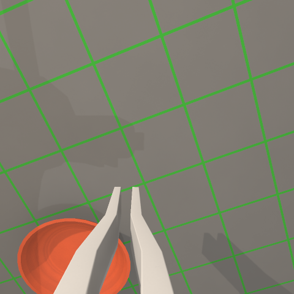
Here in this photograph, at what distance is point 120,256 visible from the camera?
0.816 ft

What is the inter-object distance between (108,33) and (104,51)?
1.3 cm

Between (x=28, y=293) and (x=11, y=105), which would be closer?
(x=11, y=105)

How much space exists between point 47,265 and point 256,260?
206 mm

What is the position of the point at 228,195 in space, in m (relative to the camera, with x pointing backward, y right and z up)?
(-0.243, 0.073, -0.044)

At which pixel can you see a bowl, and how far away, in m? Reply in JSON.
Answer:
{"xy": [57, 252], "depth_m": 0.254}

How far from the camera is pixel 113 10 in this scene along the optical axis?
0.616 feet

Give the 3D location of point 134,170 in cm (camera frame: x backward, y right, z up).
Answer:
(-23.1, -1.1, -2.0)

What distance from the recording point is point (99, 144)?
22.2 centimetres

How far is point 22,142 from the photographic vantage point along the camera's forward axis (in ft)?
0.719

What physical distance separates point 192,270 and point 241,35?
22.1 centimetres

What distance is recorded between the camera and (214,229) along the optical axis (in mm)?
255

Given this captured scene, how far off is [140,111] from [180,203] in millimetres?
93

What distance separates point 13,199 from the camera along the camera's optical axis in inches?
9.35

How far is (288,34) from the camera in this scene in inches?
7.76

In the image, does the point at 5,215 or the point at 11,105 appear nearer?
the point at 11,105

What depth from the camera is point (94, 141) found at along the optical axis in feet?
0.724

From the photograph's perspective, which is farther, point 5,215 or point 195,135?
point 5,215
